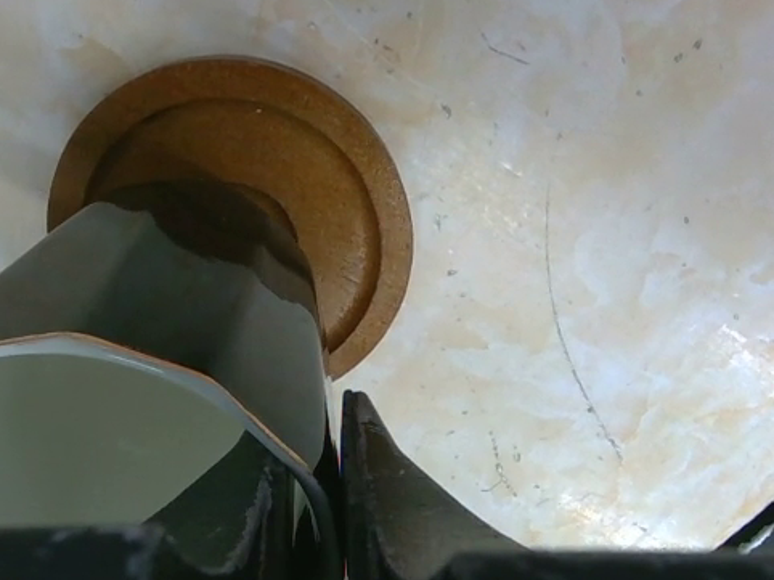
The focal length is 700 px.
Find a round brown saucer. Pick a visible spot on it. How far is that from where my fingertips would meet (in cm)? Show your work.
Where the fingertips would meet: pixel (319, 409), depth ≈ 14.9 cm
Round brown saucer: pixel (230, 119), depth ≈ 19.2 cm
Ahead = object depth - fingertip depth = 19.2 - 14.9 = 4.3 cm
Right of the fingertips ≈ -2.5 cm
Down from the fingertips ≈ -7.4 cm
Total distance = √(ahead² + right² + down²) = √(4.3² + (-2.5)² + (-7.4)²) = 8.9 cm
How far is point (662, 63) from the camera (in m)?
0.189
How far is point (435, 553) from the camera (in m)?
0.070
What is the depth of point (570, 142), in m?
0.200
